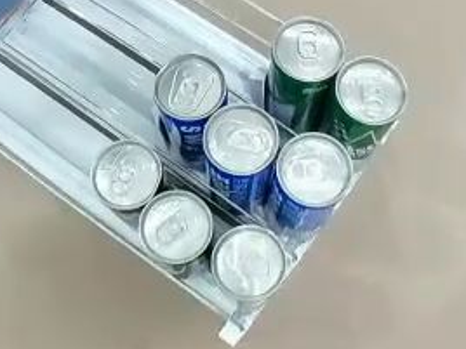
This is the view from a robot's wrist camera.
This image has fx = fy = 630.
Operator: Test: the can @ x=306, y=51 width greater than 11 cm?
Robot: No.
